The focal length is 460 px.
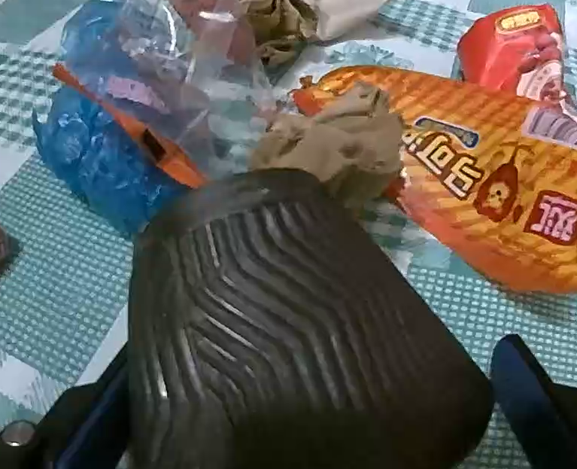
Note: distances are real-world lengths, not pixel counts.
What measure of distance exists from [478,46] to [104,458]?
221mm

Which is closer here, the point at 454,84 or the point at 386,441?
the point at 386,441

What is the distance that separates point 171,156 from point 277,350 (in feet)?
0.249

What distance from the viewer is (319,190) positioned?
10.7 centimetres

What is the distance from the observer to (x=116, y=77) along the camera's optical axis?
137mm

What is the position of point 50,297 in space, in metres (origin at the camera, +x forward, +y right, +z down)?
(0.138, -0.078, 0.021)

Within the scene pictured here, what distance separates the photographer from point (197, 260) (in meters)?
0.093

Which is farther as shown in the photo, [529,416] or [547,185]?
[547,185]

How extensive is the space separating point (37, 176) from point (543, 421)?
18.8 centimetres

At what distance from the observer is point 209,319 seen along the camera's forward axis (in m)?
0.086

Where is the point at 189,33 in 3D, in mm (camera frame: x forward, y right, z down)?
(155, -37, -72)

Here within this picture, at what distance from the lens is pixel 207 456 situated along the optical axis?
0.248ft

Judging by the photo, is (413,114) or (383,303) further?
(413,114)

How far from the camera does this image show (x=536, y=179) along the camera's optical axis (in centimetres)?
13.6

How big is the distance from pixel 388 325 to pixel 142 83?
0.351 ft

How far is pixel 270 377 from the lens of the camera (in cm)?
8.1

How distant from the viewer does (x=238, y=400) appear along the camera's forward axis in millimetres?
79

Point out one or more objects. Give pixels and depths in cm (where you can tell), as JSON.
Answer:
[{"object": "red packet", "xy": [523, 47], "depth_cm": 18.2}, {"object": "clear wrapper", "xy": [177, 31]}, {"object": "blue plastic bag", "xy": [95, 144], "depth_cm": 13.4}, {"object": "black ribbed cup", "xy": [290, 378], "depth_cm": 8.1}, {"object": "orange snack bag", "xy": [516, 182], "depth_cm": 14.5}]
